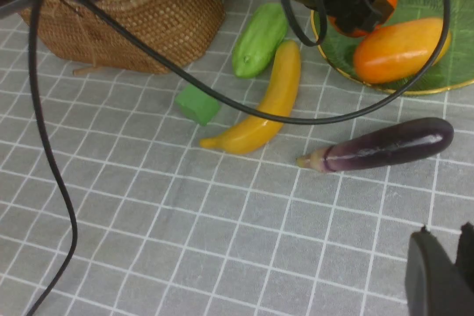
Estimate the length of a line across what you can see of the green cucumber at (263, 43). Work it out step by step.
Real size: about 4.7 cm
Edges: (243, 31), (275, 50)
Apparent size = sqrt((275 - 243)^2 + (50 - 31)^2) = 37 px
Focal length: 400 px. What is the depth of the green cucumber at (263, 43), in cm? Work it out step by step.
Distance = focal length * real size / apparent size = 400 * 4.7 / 37 = 50.8 cm
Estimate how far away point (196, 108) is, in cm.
48.3
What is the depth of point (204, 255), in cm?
42.5
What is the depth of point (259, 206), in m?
0.443
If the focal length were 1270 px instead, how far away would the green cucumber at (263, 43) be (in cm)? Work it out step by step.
Distance = focal length * real size / apparent size = 1270 * 4.7 / 37 = 161.3 cm
